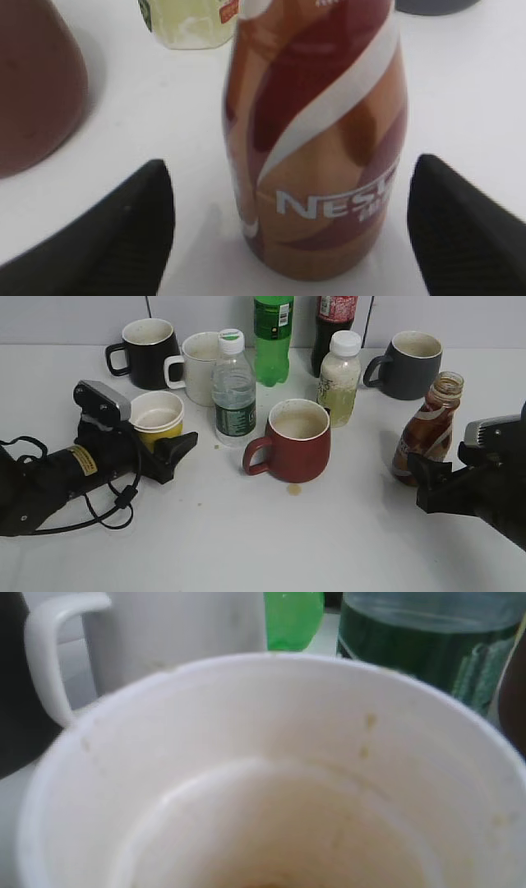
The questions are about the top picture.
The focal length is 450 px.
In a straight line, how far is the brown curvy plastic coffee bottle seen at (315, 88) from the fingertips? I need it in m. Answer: 0.034 meters
